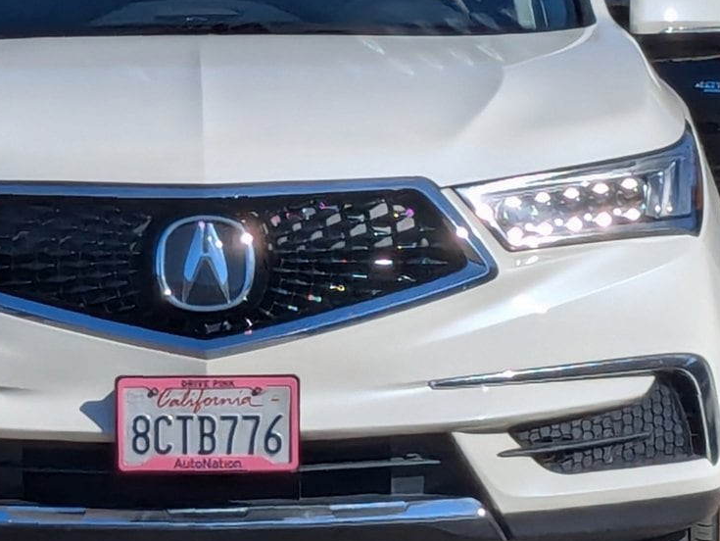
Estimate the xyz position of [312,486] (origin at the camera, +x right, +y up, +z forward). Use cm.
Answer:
(-8, -37, 454)

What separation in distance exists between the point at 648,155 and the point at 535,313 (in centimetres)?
44

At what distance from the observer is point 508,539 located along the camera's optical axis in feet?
15.1

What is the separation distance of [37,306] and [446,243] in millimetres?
704

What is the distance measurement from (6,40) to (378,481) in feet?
4.51

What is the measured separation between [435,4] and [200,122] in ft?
3.92

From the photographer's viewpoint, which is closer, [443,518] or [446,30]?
[443,518]

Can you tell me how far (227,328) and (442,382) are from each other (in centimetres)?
37

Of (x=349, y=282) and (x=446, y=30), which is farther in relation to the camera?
(x=446, y=30)

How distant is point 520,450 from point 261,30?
127cm

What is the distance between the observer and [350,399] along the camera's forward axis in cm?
445

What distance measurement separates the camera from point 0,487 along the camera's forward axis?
14.8ft

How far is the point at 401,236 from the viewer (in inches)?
178

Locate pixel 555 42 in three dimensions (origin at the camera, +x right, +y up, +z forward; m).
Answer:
(0.39, 0.46, 5.34)

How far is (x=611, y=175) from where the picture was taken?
15.5 feet

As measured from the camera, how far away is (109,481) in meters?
4.50

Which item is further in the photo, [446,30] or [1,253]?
[446,30]

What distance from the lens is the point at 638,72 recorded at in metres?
5.13

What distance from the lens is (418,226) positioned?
4.54 meters

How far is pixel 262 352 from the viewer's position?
444 centimetres

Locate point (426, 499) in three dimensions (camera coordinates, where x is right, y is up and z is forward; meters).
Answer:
(0.11, -0.39, 4.55)
